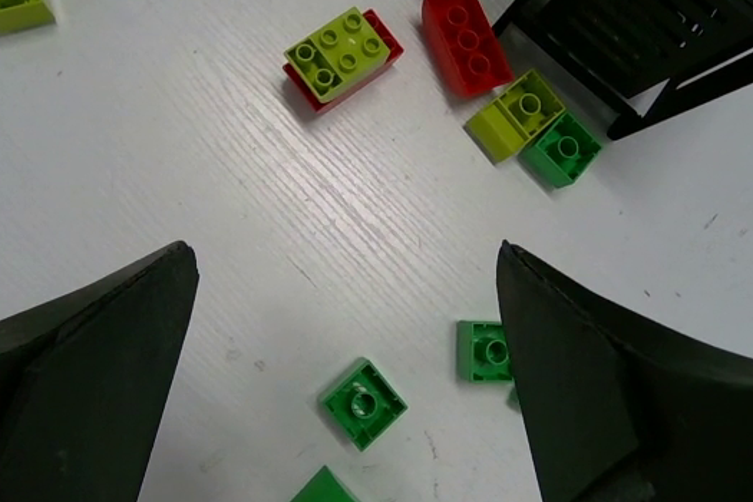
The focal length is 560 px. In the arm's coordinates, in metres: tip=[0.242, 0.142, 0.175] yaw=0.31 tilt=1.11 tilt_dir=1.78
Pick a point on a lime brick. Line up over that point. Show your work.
Lime brick: pixel (519, 114)
Where the gripper would land: (299, 287)
Error right in the picture ~ 0.124 m
Error up in the picture ~ 0.101 m
Picture right, in the arm's axes = (cos(yaw), sin(yaw)) = (cos(0.31), sin(0.31)) = (0.952, 0.305)
Picture up, in the arm's axes = (-sin(yaw), cos(yaw)) = (-0.305, 0.952)
Move = error right * picture right + error up * picture up = 0.124 * (0.952, 0.305) + 0.101 * (-0.305, 0.952) = (0.087, 0.134) m
New position = tip + move = (0.242, 0.142) + (0.087, 0.134) = (0.329, 0.276) m
Distance to move = sqrt(0.087**2 + 0.134**2) = 0.160 m
Lined up to begin with (within 0.02 m)? 0.160 >= 0.02, so no
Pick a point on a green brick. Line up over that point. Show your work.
Green brick: pixel (562, 149)
Where the gripper would land: (299, 287)
Error right in the picture ~ 0.154 m
Error up in the picture ~ 0.083 m
Picture right, in the arm's axes = (cos(yaw), sin(yaw)) = (cos(0.31), sin(0.31)) = (0.952, 0.305)
Picture up, in the arm's axes = (-sin(yaw), cos(yaw)) = (-0.305, 0.952)
Move = error right * picture right + error up * picture up = 0.154 * (0.952, 0.305) + 0.083 * (-0.305, 0.952) = (0.121, 0.126) m
New position = tip + move = (0.242, 0.142) + (0.121, 0.126) = (0.363, 0.268) m
Distance to move = sqrt(0.121**2 + 0.126**2) = 0.175 m
Lined up to begin with (within 0.02 m)? 0.175 >= 0.02, so no
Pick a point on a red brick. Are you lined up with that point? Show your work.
Red brick: pixel (466, 43)
Where the gripper would land: (299, 287)
Error right in the picture ~ 0.093 m
Error up in the picture ~ 0.143 m
Picture right, in the arm's axes = (cos(yaw), sin(yaw)) = (cos(0.31), sin(0.31)) = (0.952, 0.305)
Picture up, in the arm's axes = (-sin(yaw), cos(yaw)) = (-0.305, 0.952)
Move = error right * picture right + error up * picture up = 0.093 * (0.952, 0.305) + 0.143 * (-0.305, 0.952) = (0.045, 0.165) m
New position = tip + move = (0.242, 0.142) + (0.045, 0.165) = (0.287, 0.307) m
Distance to move = sqrt(0.045**2 + 0.165**2) = 0.171 m
Lined up (within 0.02 m)? 0.171 >= 0.02, so no
